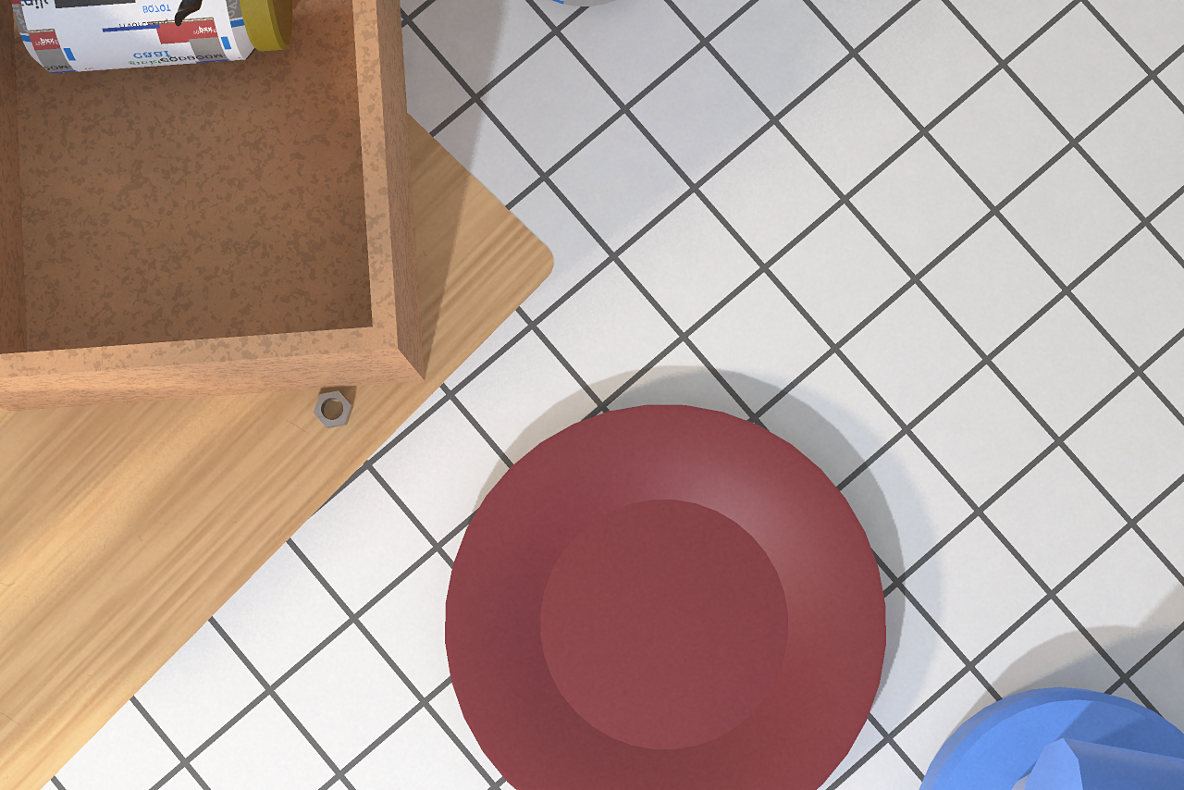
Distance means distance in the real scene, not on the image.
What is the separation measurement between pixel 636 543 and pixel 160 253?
0.270m

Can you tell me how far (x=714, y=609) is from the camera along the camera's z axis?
860mm

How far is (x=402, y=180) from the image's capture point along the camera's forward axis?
0.837m

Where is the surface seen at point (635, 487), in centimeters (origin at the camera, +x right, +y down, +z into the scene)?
(2.1, 4.4, 86.3)

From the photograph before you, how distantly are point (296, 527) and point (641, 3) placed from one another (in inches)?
12.11

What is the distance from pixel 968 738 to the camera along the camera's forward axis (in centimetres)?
82.6

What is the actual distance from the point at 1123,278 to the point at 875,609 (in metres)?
0.204

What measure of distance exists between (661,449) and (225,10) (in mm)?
285

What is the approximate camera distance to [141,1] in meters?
0.815

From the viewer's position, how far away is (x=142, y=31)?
824mm

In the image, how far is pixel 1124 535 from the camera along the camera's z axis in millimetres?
867

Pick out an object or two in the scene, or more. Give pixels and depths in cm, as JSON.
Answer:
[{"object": "nut", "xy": [322, 403], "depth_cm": 86.5}]

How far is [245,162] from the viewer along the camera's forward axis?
88.3 centimetres

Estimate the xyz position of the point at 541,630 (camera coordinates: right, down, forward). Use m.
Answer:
(-0.024, 0.112, 0.859)

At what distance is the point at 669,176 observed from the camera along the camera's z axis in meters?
0.886
